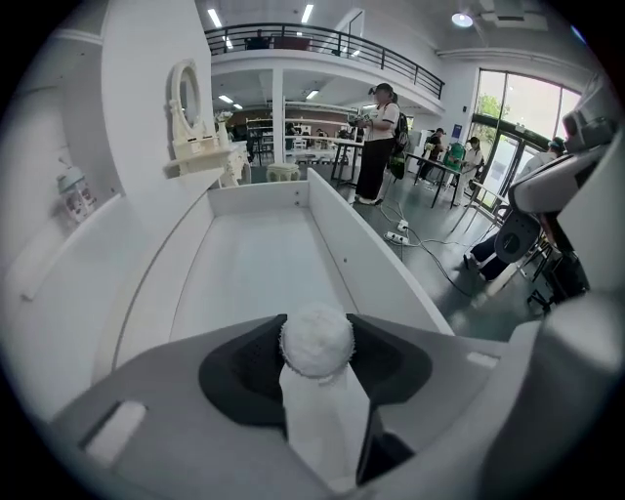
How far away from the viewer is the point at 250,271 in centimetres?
24.5

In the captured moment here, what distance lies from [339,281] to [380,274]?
10.2 centimetres

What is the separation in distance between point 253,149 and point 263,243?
4.272m

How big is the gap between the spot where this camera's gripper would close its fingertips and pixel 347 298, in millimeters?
117

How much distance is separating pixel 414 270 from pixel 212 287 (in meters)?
1.381

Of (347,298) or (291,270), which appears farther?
(291,270)

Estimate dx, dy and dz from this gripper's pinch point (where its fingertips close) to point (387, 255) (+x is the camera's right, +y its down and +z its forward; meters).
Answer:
(0.063, -0.046, 0.022)

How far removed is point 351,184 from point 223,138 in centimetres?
204.5

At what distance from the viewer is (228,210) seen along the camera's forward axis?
0.376m

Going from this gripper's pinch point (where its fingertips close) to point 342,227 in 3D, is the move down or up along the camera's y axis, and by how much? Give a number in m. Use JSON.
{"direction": "up", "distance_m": 0.084}

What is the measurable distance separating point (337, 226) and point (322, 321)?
0.180 metres

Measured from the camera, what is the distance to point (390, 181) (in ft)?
10.148

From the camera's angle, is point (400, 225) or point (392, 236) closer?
point (392, 236)

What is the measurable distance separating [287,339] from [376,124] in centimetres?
188.1

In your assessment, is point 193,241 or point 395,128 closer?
point 193,241

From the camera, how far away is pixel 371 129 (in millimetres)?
1291

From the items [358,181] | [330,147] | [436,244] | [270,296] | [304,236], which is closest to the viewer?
[270,296]

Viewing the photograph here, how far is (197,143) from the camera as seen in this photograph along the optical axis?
0.775 m

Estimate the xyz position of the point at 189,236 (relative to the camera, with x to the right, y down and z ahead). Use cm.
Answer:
(-24.2, -2.0, 24.4)

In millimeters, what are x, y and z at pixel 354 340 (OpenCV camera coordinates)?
(25, 55, 77)

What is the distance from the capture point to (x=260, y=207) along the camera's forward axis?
0.395 m

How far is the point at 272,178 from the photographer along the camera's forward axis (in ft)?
6.125

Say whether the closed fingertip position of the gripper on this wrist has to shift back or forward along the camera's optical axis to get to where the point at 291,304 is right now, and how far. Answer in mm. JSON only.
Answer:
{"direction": "forward", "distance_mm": 96}

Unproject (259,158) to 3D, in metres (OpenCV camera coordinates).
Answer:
(-1.425, -2.375, 3.500)

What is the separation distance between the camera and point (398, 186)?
290.5 centimetres

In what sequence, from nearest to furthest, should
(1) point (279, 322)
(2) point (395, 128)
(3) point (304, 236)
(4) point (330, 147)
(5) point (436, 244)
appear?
(1) point (279, 322) < (3) point (304, 236) < (2) point (395, 128) < (5) point (436, 244) < (4) point (330, 147)

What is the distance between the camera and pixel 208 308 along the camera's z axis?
18.7 centimetres
